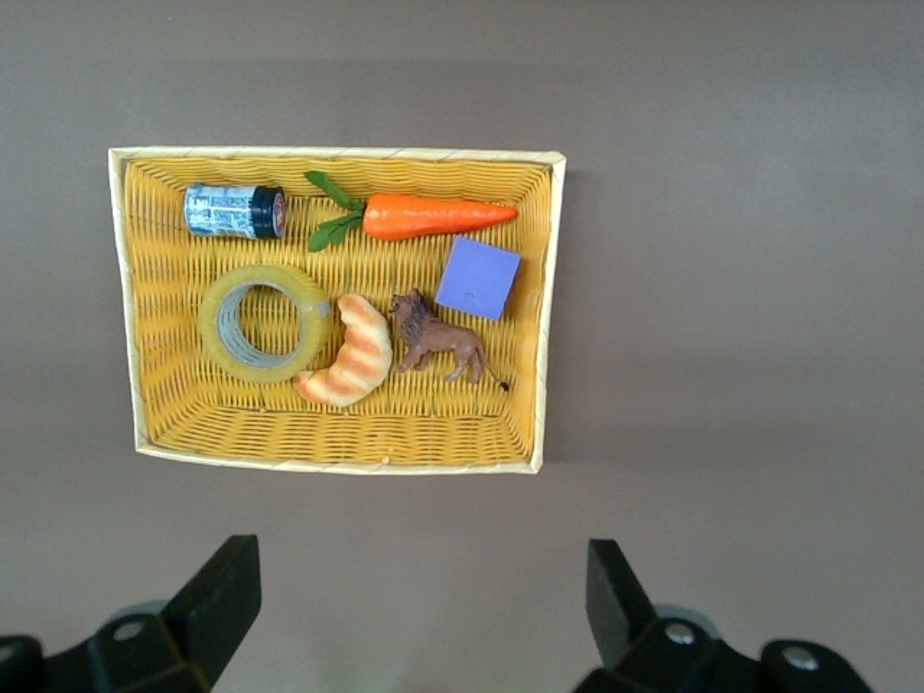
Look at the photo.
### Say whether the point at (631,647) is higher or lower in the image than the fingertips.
Lower.

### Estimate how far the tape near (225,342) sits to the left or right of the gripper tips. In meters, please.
Left 0.211 m.

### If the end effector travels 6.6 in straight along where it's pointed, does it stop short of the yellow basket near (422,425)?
Yes.

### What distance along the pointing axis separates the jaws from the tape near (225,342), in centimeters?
36.6 cm.

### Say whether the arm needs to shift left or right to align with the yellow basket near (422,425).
Left.

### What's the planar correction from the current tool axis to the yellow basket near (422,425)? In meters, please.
Left 0.030 m, down 0.065 m.

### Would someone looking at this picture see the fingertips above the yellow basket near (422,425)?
No.

